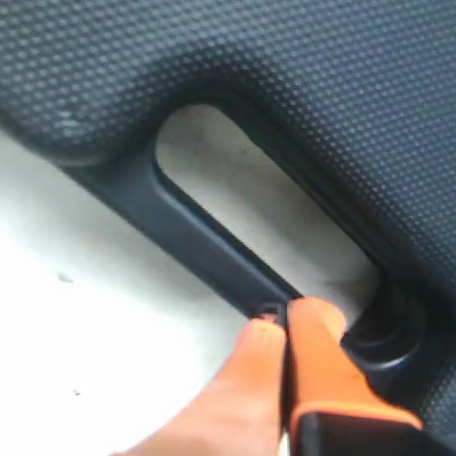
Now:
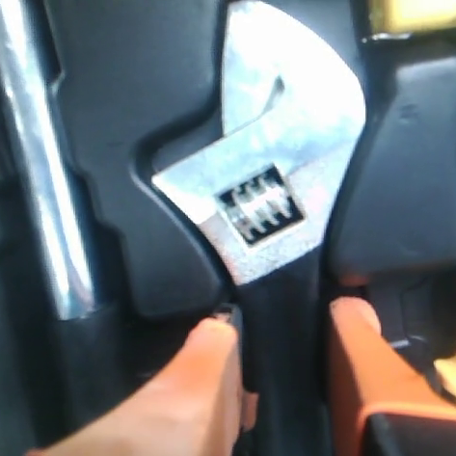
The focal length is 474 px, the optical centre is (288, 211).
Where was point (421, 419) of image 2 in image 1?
on the gripper
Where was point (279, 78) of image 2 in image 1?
out of view
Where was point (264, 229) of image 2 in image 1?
out of view
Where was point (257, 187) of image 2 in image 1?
out of view
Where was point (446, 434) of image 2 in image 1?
on the gripper
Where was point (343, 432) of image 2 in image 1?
on the gripper
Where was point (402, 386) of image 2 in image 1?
on the gripper
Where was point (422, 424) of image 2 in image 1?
on the gripper
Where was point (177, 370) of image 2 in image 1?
on the gripper
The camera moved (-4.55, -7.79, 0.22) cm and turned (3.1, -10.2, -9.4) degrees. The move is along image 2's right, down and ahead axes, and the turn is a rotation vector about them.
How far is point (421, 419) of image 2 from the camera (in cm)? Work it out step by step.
Same point in image 1: it moves with the camera, so can't triangulate
Depth by eye ≈ 7.0 cm
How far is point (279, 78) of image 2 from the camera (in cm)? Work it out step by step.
Same point in image 1: out of view, so can't triangulate
Depth by eye ≈ 9.8 cm
